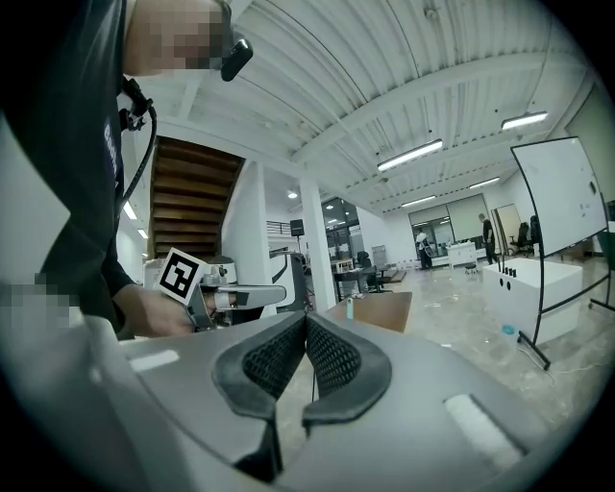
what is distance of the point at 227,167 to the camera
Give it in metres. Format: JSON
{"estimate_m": 1.884}
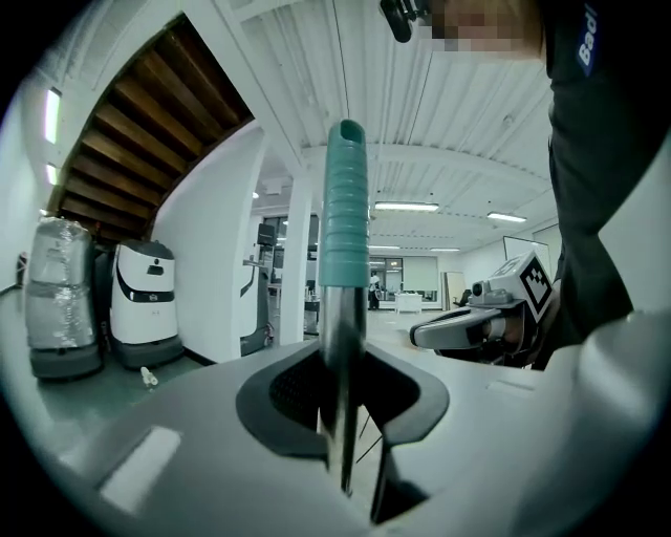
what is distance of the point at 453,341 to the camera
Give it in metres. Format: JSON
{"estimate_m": 0.131}
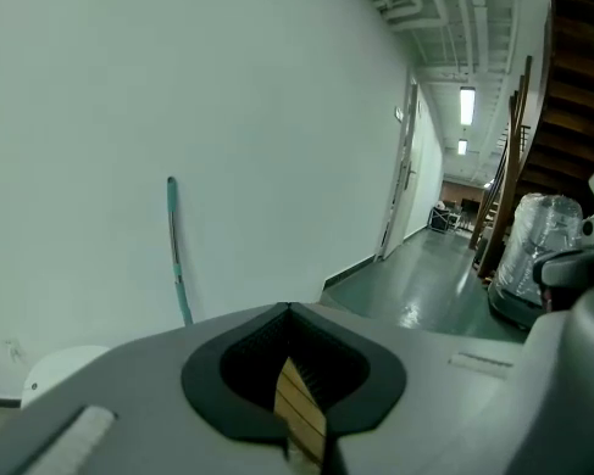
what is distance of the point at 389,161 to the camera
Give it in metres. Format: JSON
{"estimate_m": 1.419}
